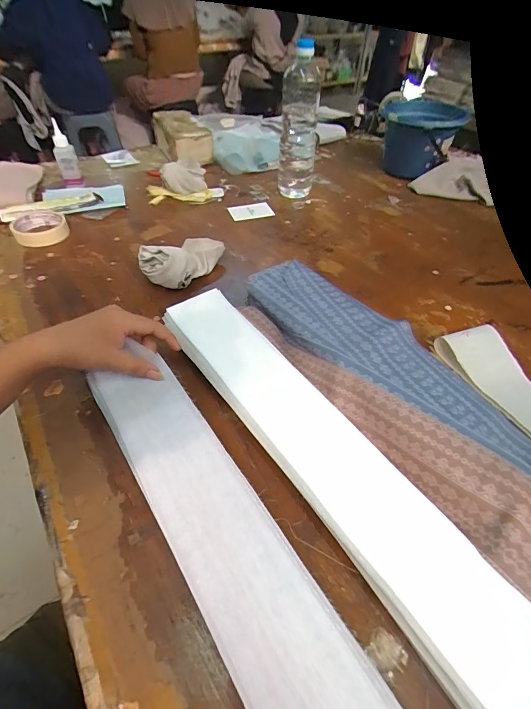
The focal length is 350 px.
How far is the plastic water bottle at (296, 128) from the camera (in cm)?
71.1
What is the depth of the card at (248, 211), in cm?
76.5
